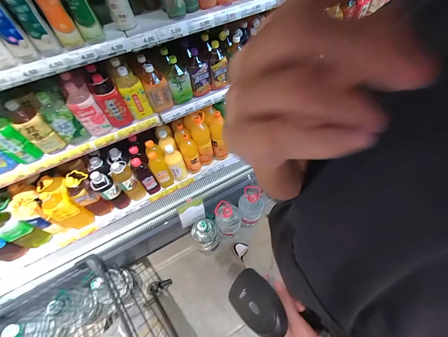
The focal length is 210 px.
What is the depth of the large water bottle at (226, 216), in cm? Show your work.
Opposite edges: (225, 200), (225, 236)
Real size ≈ 22.1 cm
Size in pixels = 236 - 200 = 36 px
Distance from the camera = focal length * real size / size in pixels = 210 * 22.1 / 36 = 128.9 cm
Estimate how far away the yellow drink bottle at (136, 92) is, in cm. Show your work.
Opposite edges: (119, 66), (146, 117)
Real size ≈ 22.8 cm
Size in pixels = sqrt((146 - 119)^2 + (117 - 66)^2) = 58 px
Distance from the camera = focal length * real size / size in pixels = 210 * 22.8 / 58 = 82.6 cm
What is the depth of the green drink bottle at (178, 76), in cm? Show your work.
Opposite edges: (172, 54), (185, 102)
Real size ≈ 20.7 cm
Size in pixels = sqrt((185 - 172)^2 + (102 - 54)^2) = 50 px
Distance from the camera = focal length * real size / size in pixels = 210 * 20.7 / 50 = 86.9 cm
